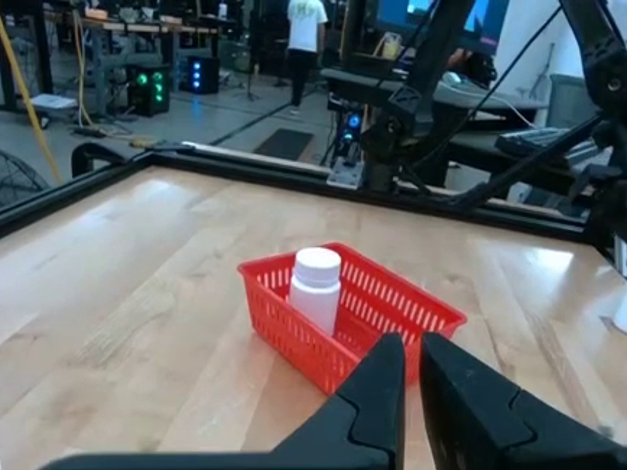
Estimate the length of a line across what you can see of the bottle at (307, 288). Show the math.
Real size ≈ 3.7 cm
Opposite edges: (291, 286), (338, 293)
Size in the image = √((338 - 291)² + (293 - 286)²) = 48 px
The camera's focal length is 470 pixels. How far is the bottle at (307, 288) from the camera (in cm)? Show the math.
Depth = focal length · real size / size in the image = 470 · 3.7 / 48 = 36.2 cm
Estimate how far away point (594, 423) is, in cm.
35.7
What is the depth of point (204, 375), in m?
0.333
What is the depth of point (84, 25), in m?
3.475
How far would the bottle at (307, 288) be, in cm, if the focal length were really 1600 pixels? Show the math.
Depth = focal length · real size / size in the image = 1600 · 3.7 / 48 = 123.3 cm
